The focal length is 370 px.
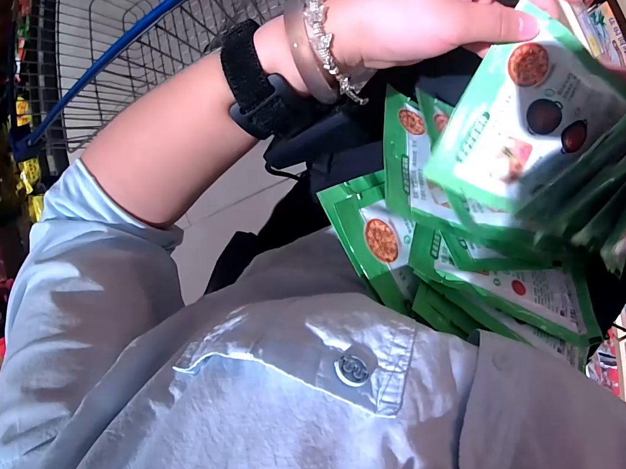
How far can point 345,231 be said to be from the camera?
0.199m

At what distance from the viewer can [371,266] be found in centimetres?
20.0

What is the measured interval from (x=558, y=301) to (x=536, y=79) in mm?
150

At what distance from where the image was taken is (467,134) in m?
0.185

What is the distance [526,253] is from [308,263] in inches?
6.45

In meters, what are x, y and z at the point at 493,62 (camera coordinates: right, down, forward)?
(0.092, -0.093, 0.163)

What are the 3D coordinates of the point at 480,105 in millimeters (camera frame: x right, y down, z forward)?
(88, -71, 175)

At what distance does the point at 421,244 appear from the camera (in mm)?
207

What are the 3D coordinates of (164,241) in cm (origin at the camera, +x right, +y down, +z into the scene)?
(-10.4, 0.6, 23.9)

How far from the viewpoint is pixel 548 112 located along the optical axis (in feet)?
0.549

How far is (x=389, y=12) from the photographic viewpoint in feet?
0.465

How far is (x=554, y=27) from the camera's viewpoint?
0.439ft

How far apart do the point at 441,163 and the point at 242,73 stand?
0.120 metres

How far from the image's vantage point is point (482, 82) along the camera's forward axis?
0.169 m

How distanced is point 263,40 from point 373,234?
0.406ft

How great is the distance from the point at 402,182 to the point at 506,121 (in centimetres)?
7.1

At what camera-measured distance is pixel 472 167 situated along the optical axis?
192 mm
